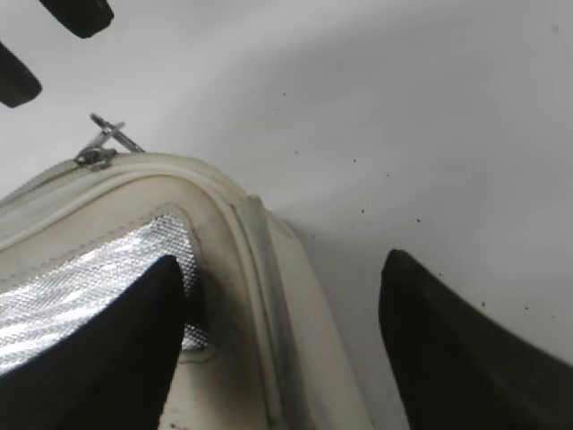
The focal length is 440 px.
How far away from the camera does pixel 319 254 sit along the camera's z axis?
0.213 metres

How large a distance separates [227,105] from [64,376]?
191 millimetres

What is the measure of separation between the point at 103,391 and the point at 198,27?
22.7cm

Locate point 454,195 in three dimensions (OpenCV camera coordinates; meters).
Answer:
(0.079, -0.001, 0.210)

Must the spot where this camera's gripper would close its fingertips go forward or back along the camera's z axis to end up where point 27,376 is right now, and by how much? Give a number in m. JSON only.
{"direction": "back", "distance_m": 0.053}

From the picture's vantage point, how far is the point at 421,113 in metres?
0.223

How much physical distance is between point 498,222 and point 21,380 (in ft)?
0.637

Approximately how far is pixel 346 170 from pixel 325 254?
4.4 centimetres

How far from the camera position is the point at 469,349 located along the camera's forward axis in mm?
75

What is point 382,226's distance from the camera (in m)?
0.212

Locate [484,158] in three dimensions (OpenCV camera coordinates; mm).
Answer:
(94, -19, 212)

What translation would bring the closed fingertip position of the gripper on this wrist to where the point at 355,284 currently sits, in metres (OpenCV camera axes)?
(0.033, 0.015, 0.086)

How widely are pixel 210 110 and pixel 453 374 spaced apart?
0.647ft

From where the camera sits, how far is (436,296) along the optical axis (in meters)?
0.094

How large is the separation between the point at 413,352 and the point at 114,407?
6.2 centimetres

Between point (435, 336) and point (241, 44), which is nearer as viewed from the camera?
point (435, 336)

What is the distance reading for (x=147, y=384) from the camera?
92 millimetres

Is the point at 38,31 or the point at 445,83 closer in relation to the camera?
the point at 445,83

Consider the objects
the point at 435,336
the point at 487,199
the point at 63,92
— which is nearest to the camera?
the point at 435,336

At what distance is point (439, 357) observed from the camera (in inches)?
3.30

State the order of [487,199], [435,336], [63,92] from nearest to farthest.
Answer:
[435,336], [487,199], [63,92]

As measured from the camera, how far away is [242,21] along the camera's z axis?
0.251m

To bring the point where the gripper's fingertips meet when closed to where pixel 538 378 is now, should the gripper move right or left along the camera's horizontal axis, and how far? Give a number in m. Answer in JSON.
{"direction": "right", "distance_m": 0.039}

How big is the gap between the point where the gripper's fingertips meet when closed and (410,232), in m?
0.106

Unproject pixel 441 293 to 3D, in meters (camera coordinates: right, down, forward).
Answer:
(0.033, 0.020, 0.095)

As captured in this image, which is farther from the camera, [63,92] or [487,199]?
[63,92]

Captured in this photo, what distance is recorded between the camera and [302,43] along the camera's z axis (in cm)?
24.3
